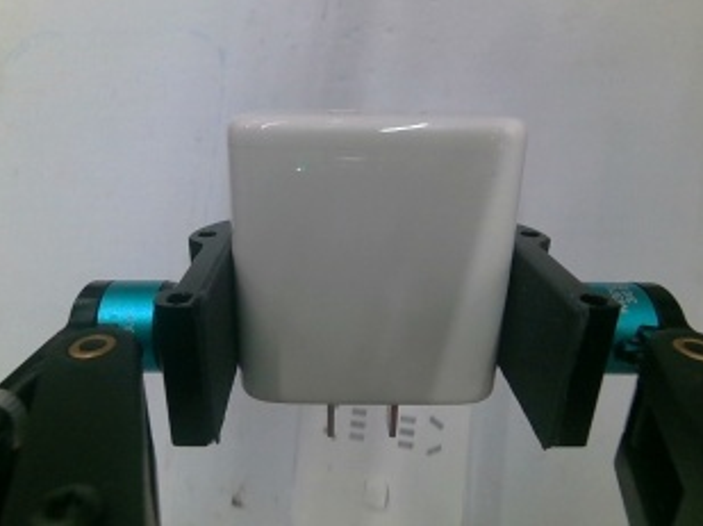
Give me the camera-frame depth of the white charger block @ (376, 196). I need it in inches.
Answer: about 3.3 inches
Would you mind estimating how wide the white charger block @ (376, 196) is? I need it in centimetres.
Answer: about 4.9 centimetres
